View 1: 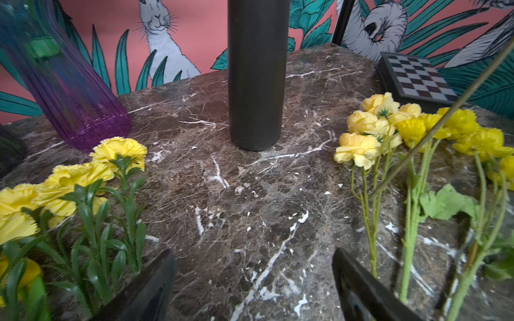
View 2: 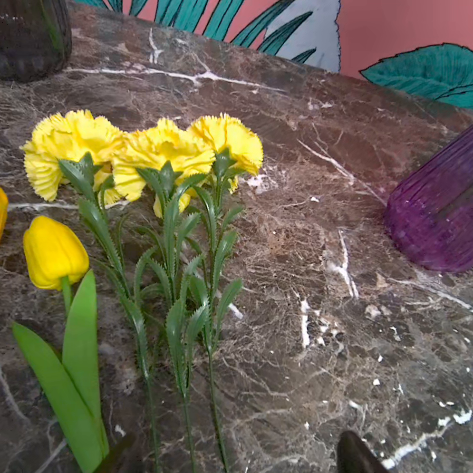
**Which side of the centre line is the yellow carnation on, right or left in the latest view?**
Left.

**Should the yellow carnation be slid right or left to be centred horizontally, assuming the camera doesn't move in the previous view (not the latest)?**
Left.

